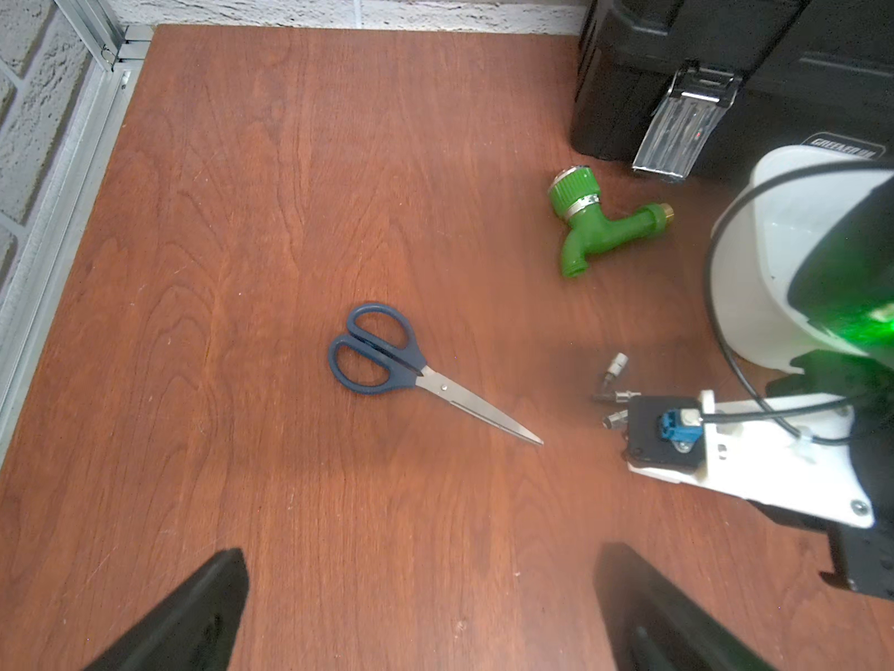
Input: Does the direction the gripper faces take it within 0.025 metres of the scissors?
A. Yes B. No
Output: B.
Input: how far should the hand go to the side and up or down to be in front of the green plastic tap
A. 0.143 metres right and 0.025 metres down B. 0.143 metres left and 0.025 metres down C. 0.143 metres right and 0.025 metres up D. 0.143 metres left and 0.025 metres up
Output: C.
Input: How far does the hand need to go straight ahead to be even with the scissors?
A. 0.183 metres B. 0.361 metres
Output: A.
